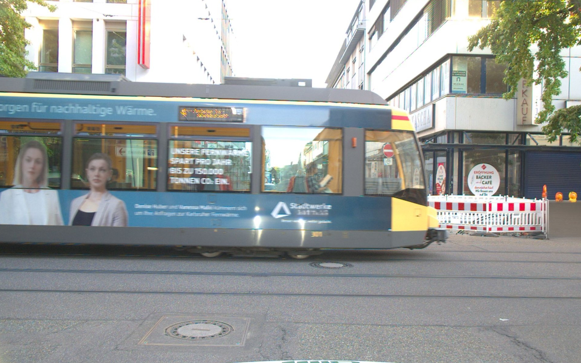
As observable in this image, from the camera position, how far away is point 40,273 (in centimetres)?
798

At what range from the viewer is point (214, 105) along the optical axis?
9450 millimetres

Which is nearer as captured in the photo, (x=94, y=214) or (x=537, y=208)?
(x=94, y=214)

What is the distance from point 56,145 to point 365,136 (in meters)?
5.90

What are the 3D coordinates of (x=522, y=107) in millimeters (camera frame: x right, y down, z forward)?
(9723, -2948, 20461)

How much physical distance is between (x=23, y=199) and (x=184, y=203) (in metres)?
3.00

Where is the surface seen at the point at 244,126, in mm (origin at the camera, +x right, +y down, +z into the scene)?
(-890, -1011, 9498)

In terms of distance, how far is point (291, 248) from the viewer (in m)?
9.72

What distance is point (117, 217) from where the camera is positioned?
9319 mm

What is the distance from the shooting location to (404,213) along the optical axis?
9.65m

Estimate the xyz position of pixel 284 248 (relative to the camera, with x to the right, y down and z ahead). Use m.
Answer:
(-0.11, 1.26, 9.75)

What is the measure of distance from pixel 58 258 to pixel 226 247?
3144mm

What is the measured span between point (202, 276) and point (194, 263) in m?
1.16

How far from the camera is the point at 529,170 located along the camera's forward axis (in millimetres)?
21190

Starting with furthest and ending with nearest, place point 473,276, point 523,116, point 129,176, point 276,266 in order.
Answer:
point 523,116
point 129,176
point 276,266
point 473,276

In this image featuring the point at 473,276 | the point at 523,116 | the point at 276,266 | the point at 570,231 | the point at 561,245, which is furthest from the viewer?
the point at 523,116

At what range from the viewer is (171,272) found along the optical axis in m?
8.35

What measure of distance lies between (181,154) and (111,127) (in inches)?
57.2

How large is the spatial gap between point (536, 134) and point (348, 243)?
15268mm

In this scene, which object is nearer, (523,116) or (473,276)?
(473,276)

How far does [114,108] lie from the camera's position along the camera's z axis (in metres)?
9.42

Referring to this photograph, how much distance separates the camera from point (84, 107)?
9360mm
